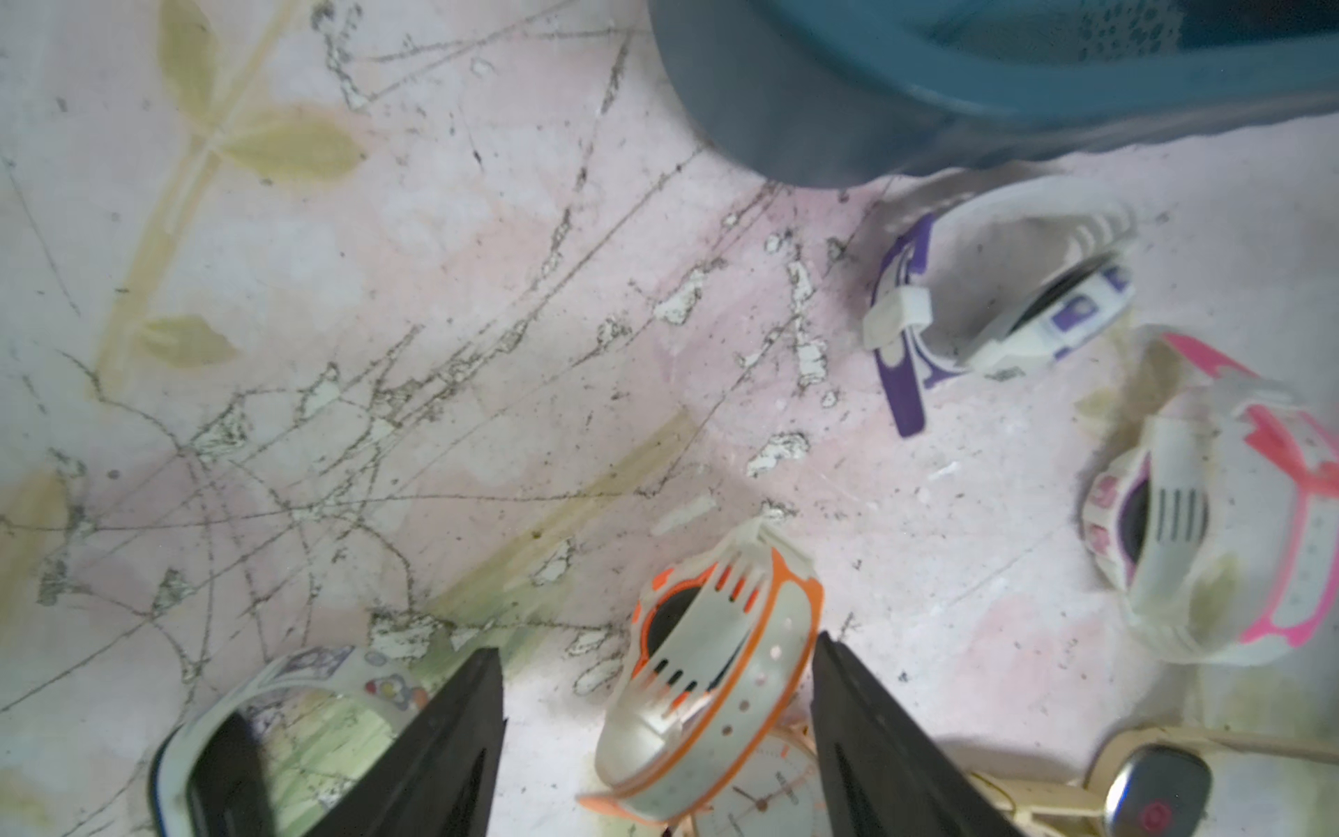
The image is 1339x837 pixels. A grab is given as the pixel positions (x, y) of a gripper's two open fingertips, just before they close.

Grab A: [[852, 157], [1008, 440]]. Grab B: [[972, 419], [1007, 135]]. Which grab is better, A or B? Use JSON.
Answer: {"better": "B", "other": "blocked"}

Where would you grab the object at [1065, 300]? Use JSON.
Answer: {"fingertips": [[868, 462], [1064, 144]]}

